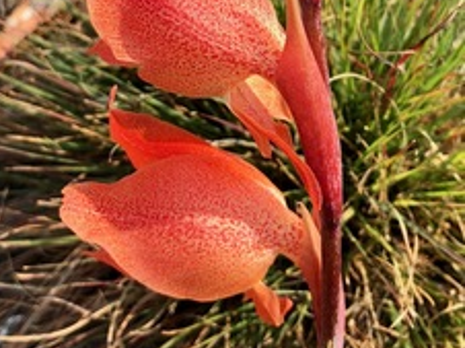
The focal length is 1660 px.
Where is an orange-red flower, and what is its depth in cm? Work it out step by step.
Position in the image: (192, 219)
Opposite edges: (68, 186), (317, 274)
Size in pixels = sqrt((317 - 68)^2 + (274 - 186)^2) = 264 px
Real size: about 6.2 cm
Distance = focal length * real size / size in pixels = 1660 * 6.2 / 264 = 39.0 cm
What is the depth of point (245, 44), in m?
0.37
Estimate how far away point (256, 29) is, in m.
0.38
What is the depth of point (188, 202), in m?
0.38
